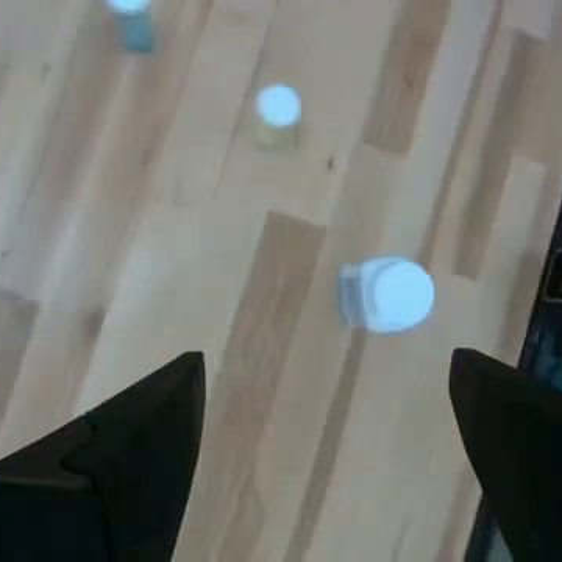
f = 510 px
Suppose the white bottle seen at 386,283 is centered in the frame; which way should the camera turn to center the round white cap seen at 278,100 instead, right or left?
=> Left
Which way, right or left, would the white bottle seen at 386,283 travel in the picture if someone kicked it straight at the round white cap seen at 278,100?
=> Left
